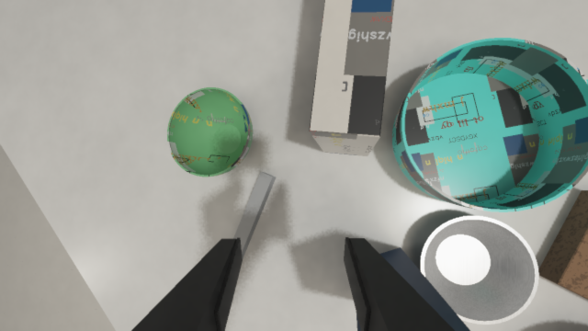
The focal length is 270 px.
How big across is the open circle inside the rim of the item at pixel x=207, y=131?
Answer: 10.2 cm
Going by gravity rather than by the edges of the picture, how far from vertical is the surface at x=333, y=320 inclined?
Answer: 90°
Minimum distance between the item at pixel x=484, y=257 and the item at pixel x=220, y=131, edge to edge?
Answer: 21.4 cm
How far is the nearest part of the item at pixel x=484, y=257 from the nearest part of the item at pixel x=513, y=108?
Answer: 0.8 cm
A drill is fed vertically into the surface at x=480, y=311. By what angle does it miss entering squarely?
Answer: 63°
